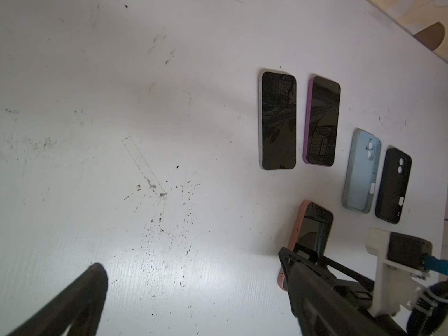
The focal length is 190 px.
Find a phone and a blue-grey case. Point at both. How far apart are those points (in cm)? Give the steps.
Phone: pixel (323, 89), depth ≈ 33.9 cm
Blue-grey case: pixel (359, 189), depth ≈ 38.4 cm
Difference across the image ≈ 20.4 cm
Depth difference = 38.4 − 33.9 = 4.5 cm
Distance = √(difference across the image² + depth difference²) = √(20.4² + 4.5²) = 20.9 cm
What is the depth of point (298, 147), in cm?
33.4
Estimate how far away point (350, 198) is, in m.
0.376
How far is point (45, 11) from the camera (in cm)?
21.0
